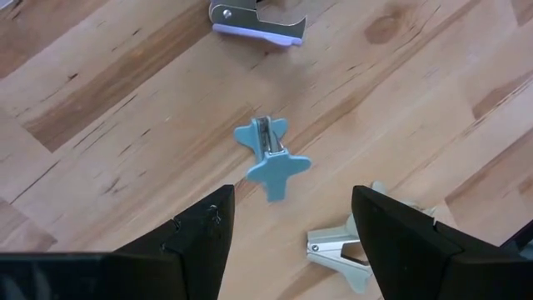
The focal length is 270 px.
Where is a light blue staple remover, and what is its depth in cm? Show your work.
Location: (258, 136)
Opposite edges: (250, 122), (286, 182)
Apparent span = sqrt((286 - 250)^2 + (182 - 122)^2) = 70 px
Physical span: about 4.6 cm
Depth = focal length * physical span / apparent span = 270 * 4.6 / 70 = 17.7 cm
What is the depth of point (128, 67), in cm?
15.9
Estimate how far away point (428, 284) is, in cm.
6.1
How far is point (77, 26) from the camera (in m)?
0.148
